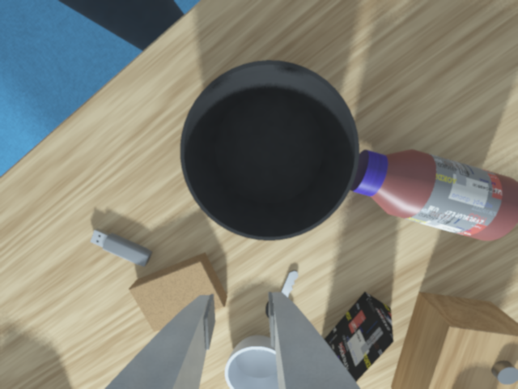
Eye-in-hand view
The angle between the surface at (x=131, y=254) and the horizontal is 1 deg.
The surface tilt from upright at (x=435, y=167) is 47 deg.
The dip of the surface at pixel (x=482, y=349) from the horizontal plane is 0 deg.
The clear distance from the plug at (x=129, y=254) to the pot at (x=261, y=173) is 0.081 metres.
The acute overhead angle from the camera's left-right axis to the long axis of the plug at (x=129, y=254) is 25 deg.
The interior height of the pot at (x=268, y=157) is 0.045 metres.
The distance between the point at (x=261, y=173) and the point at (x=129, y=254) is 0.128 metres.
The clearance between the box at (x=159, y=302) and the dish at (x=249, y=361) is 0.039 metres.
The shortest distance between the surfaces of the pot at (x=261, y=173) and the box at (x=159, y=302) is 0.050 metres.
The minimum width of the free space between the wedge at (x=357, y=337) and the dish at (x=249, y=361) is 0.029 metres.
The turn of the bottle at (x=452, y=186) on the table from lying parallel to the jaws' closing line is 17 deg.
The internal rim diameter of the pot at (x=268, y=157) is 0.103 metres.
